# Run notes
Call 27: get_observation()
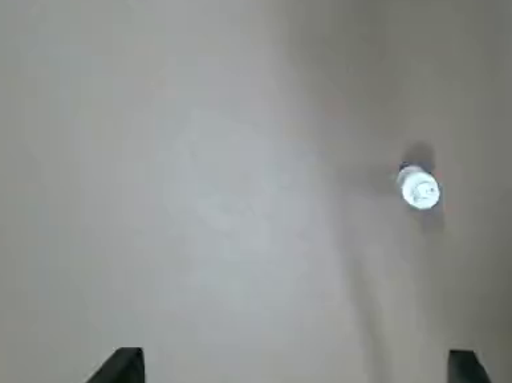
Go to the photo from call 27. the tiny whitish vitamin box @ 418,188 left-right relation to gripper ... right
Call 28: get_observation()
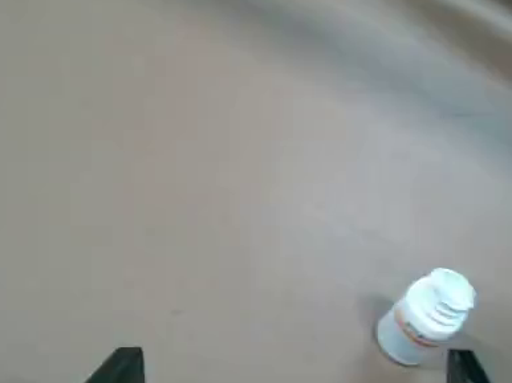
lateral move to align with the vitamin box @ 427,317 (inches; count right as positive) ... 2.3
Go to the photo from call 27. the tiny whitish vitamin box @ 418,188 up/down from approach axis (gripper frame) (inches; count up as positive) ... 0.4
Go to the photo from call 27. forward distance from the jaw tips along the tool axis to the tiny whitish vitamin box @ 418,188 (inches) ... 13.0
